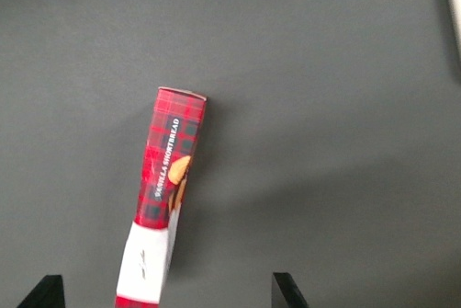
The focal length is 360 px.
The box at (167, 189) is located 147 millimetres from the end effector's fingertips.
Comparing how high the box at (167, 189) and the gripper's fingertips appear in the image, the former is higher.
